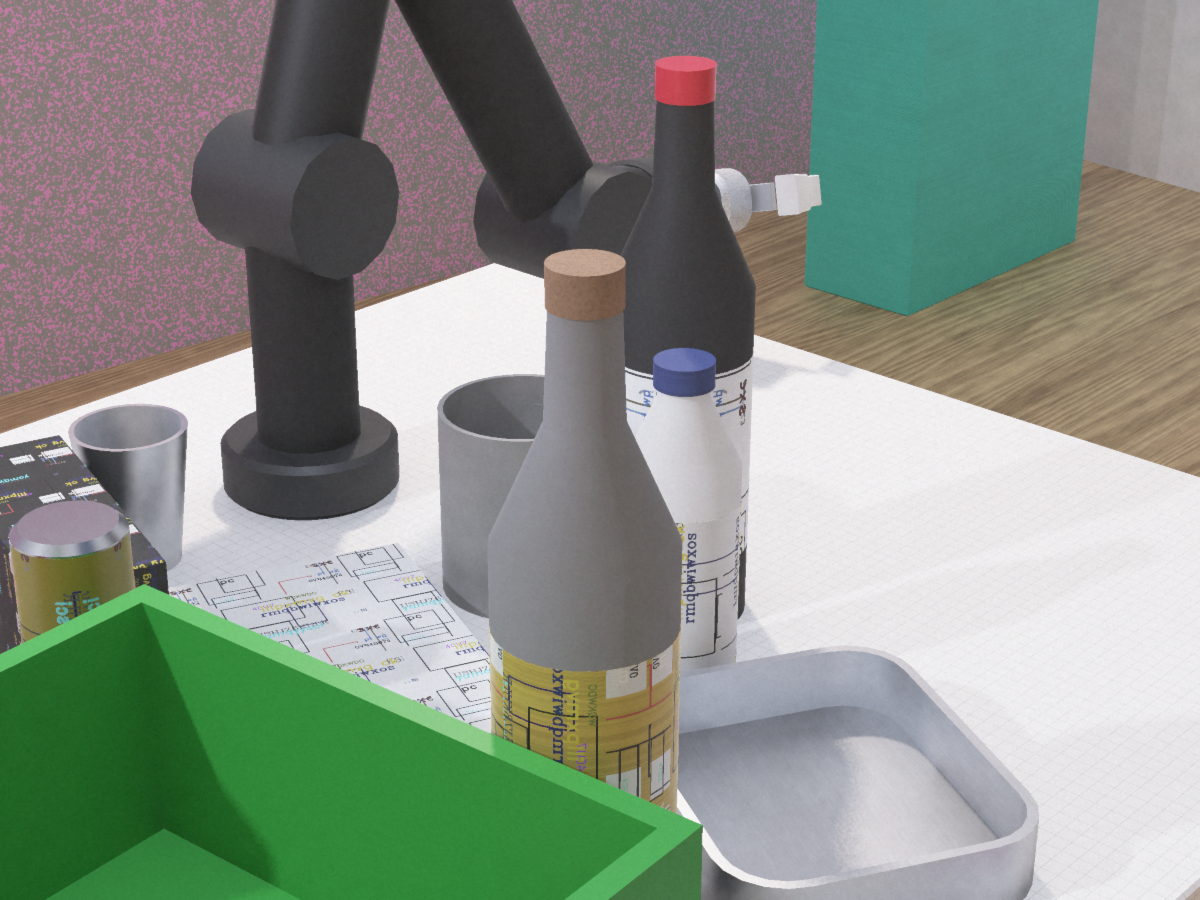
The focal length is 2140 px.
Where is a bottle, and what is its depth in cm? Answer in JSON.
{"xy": [587, 561], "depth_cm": 80.0}
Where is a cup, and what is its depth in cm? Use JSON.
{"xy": [140, 469], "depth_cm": 116.8}
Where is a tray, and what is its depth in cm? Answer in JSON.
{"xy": [845, 785], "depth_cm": 100.9}
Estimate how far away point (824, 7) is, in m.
3.936
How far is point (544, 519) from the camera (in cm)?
80.4
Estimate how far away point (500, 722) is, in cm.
84.8
